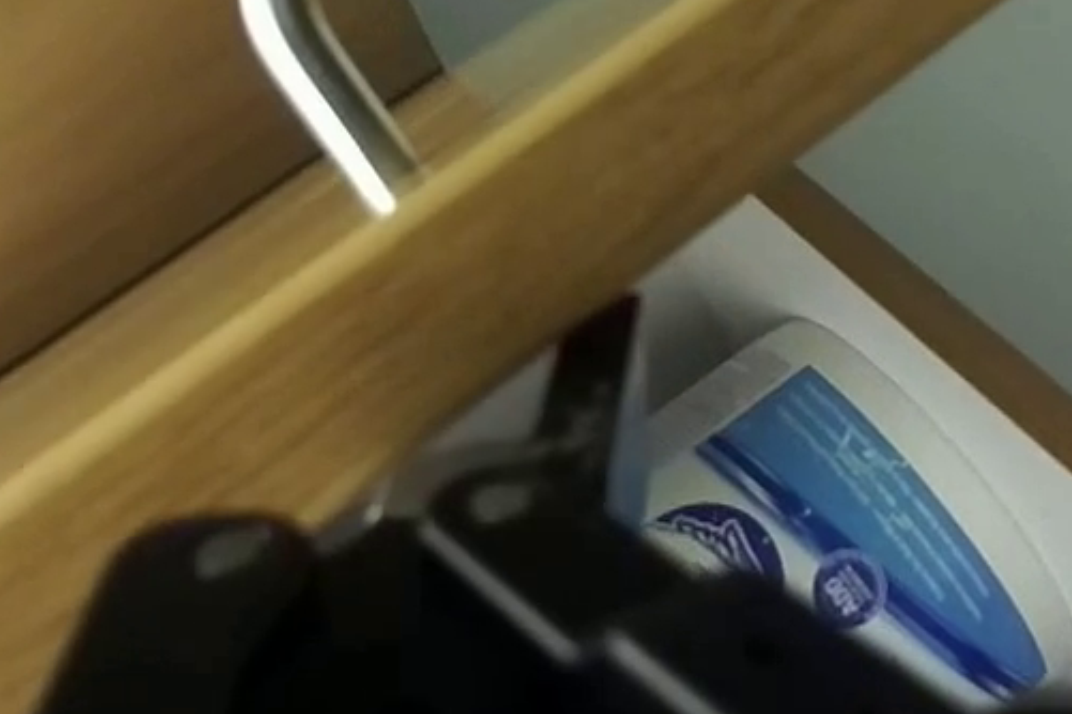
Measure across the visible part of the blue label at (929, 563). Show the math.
Physical size ≈ 12.5 cm
Opposite edges: (750, 406), (1043, 663)
Size in pixels = √((1043 − 750)² + (663 − 406)²) = 390 px
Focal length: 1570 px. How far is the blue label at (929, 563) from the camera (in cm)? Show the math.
Distance from the camera = focal length × physical size ÷ size in pixels = 1570 × 12.5 ÷ 390 = 50.3 cm
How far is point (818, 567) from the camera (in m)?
0.506
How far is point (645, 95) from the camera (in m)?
0.154
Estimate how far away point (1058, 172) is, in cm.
95.3
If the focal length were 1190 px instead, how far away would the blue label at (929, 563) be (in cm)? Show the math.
Distance from the camera = focal length × physical size ÷ size in pixels = 1190 × 12.5 ÷ 390 = 38.1 cm
